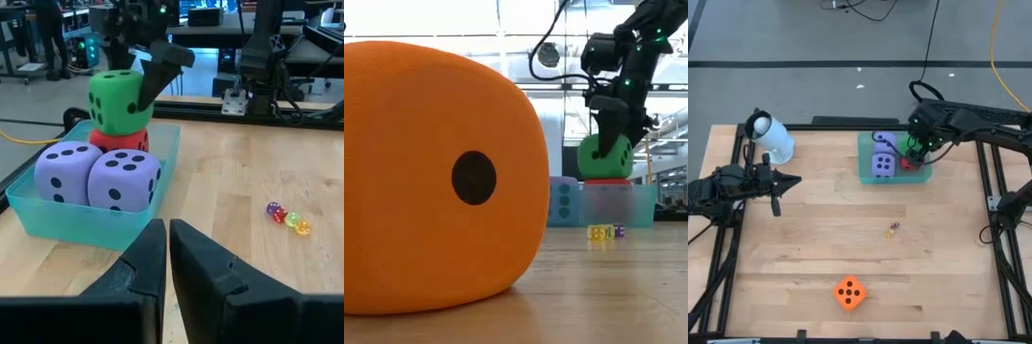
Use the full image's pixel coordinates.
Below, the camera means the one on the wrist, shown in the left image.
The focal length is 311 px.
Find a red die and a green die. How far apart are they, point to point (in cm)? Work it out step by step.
Red die: at (127, 140), depth ≈ 46.8 cm
Green die: at (118, 101), depth ≈ 43.8 cm
Gap across the image ≈ 5.3 cm
Depth gap = 46.8 - 43.8 = 3.0 cm
Straight-line distance = sqrt(gap across the image^2 + depth gap^2) = sqrt(5.3^2 + 3.0^2) = 6.1 cm
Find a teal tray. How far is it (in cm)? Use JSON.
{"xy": [79, 222], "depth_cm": 35.9}
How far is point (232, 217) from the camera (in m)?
0.423
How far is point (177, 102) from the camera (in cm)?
78.2
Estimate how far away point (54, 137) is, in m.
2.648
